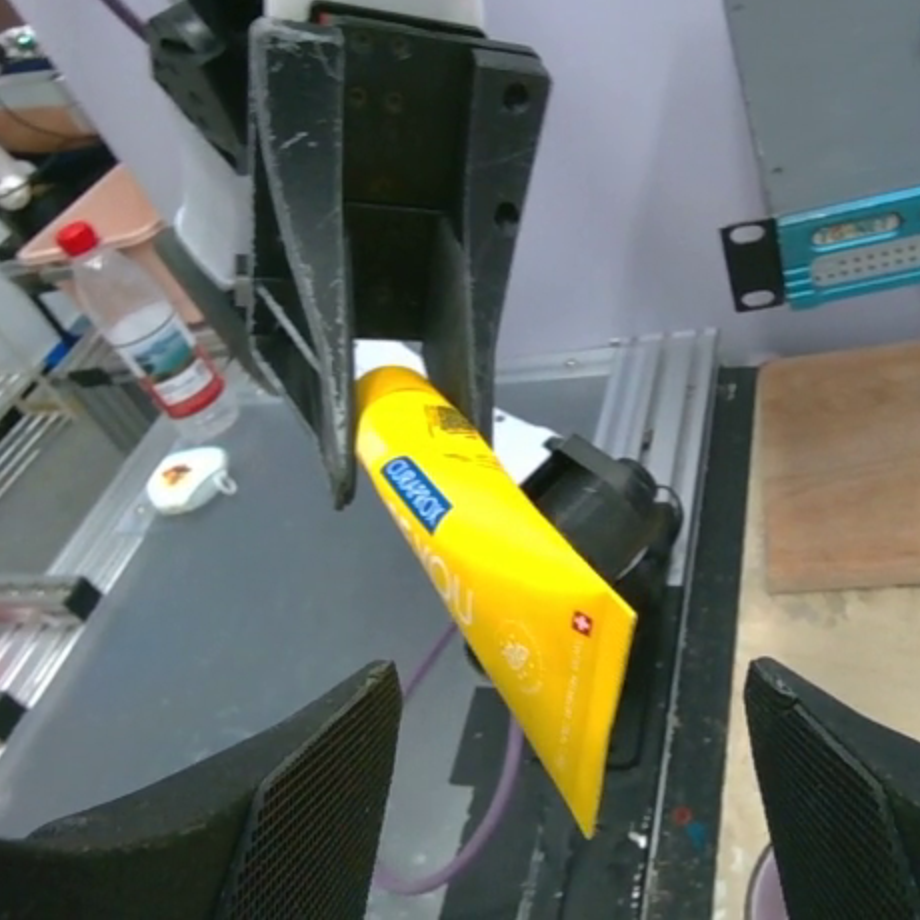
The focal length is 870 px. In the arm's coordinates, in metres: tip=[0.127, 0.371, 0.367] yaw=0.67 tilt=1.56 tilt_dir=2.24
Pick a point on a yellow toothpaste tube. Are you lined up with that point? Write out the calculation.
Yellow toothpaste tube: pixel (545, 621)
Where the gripper would land if lowered vertically: (573, 664)
Gap right in the image: about -0.004 m
Gap up in the image: about 0.007 m
Image right, in the arm's axes = (cos(yaw), sin(yaw)) = (cos(0.67), sin(0.67)) = (0.784, 0.621)
Image up, in the arm's axes = (-sin(yaw), cos(yaw)) = (-0.621, 0.784)
Move = gap right * image right + gap up * image up = -0.004 * (0.784, 0.621) + 0.007 * (-0.621, 0.784) = (-0.007, 0.003) m
Goal = tip + move = (0.127, 0.371) + (-0.007, 0.003) = (0.120, 0.374) m
Length of the move = sqrt((-0.007)^2 + 0.003^2) = 0.008 m
Lined up (within 0.02 m)? 0.008 < 0.02, so yes
